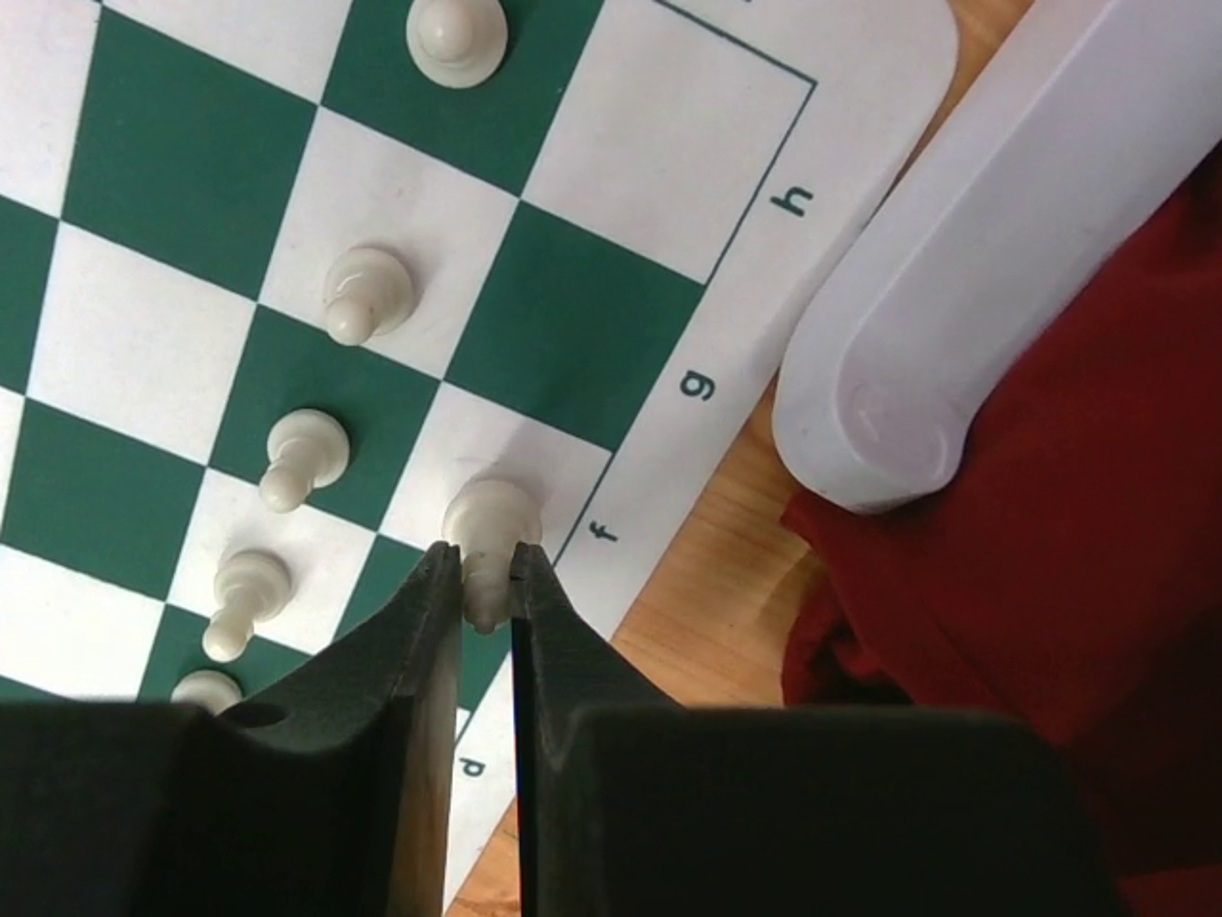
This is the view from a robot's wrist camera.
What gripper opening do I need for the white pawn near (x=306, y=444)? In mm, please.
About 19 mm across.
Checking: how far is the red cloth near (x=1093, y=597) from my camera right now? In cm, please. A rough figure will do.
About 12 cm from the camera.
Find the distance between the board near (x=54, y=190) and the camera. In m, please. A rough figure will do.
Roughly 0.14 m.
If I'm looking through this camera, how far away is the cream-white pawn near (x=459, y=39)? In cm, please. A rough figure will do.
It's about 13 cm away.
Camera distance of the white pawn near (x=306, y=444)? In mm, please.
Approximately 157 mm.
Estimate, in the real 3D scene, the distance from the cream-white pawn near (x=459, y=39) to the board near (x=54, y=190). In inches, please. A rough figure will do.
It comes to 3 in.
